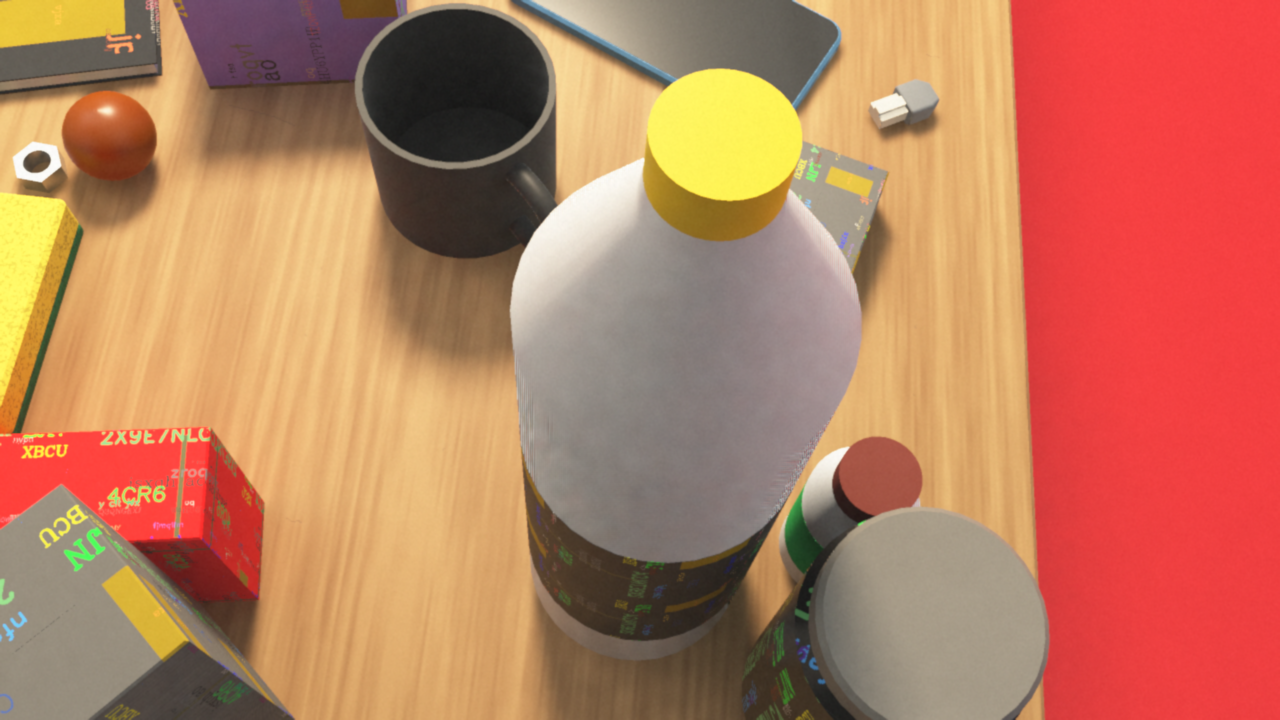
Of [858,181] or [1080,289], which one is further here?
[1080,289]

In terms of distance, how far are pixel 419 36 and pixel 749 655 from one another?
0.977 ft

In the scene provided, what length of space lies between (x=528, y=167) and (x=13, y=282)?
0.223 meters

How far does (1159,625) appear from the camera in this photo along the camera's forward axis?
1.161m

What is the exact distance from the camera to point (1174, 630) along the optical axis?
1.160m

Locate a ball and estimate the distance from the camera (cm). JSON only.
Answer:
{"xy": [109, 135], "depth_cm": 55.3}

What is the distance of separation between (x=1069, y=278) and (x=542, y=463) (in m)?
1.073

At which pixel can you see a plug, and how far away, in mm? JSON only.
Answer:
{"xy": [905, 104], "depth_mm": 615}

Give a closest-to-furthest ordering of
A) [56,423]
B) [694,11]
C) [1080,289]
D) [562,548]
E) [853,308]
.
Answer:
[853,308] < [562,548] < [56,423] < [694,11] < [1080,289]

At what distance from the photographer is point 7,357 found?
1.702 feet

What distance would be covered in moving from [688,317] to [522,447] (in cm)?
12.1

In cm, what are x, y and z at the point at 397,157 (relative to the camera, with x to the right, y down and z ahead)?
(-9.8, -8.2, 51.3)

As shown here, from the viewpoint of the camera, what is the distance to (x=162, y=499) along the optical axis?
432 millimetres

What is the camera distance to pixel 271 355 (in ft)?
1.818

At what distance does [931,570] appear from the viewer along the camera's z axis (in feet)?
1.243

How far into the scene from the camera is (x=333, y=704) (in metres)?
0.497

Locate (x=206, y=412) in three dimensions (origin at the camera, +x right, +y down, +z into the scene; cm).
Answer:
(-18.6, 2.3, 54.2)

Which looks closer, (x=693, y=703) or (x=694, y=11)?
(x=693, y=703)

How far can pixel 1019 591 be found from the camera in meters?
0.378
